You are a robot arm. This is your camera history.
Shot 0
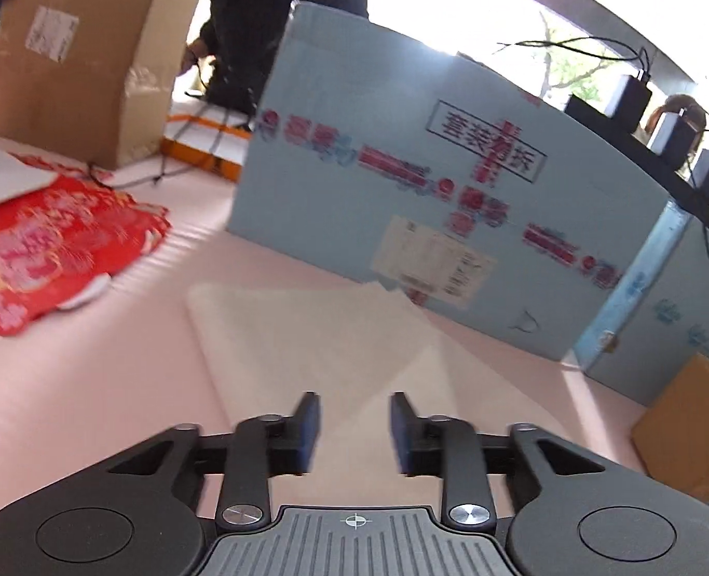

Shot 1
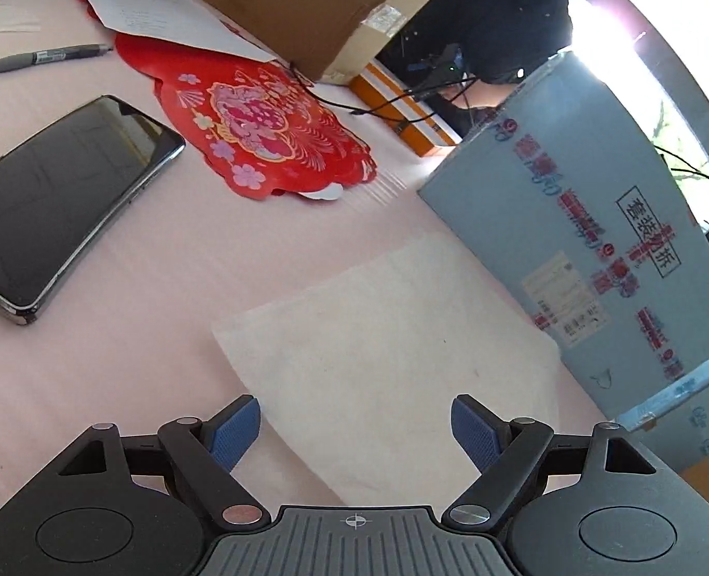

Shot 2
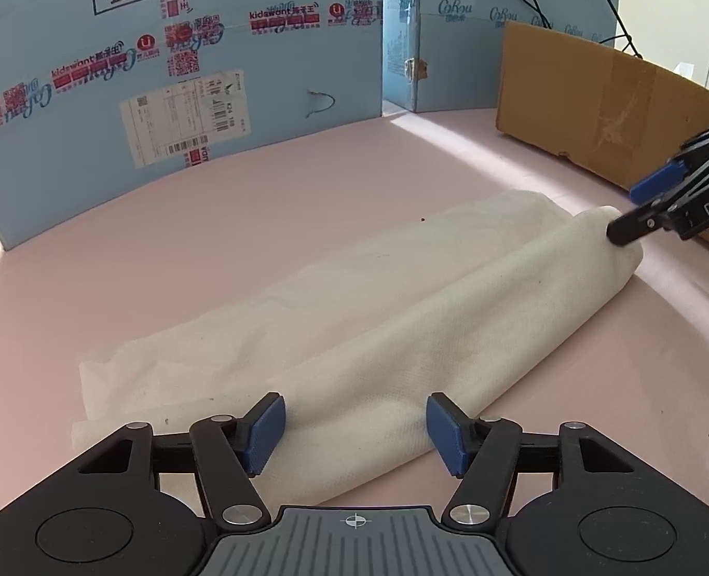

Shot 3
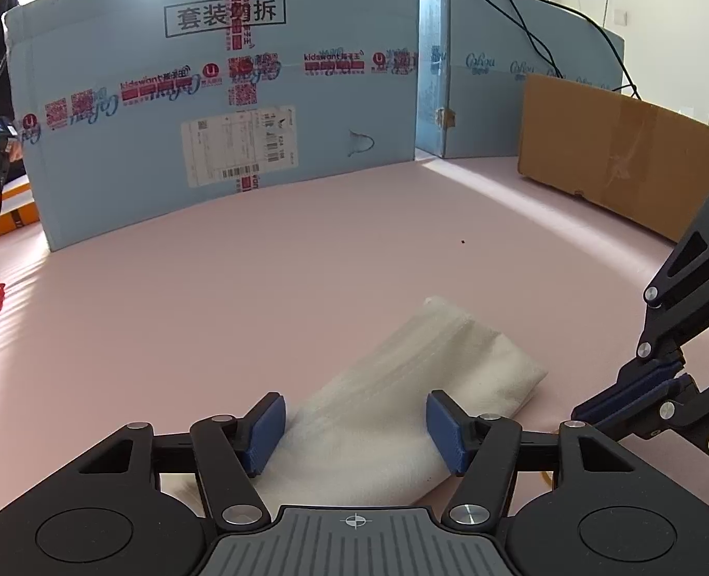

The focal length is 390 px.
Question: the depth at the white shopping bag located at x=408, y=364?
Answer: ~15.0 cm

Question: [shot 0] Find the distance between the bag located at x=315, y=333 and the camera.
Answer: ~35.4 cm

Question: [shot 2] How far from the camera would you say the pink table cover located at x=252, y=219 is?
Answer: ~28.1 cm

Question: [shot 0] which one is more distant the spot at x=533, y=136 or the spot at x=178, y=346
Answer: The spot at x=533, y=136

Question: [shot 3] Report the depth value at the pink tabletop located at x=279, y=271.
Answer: ~27.3 cm

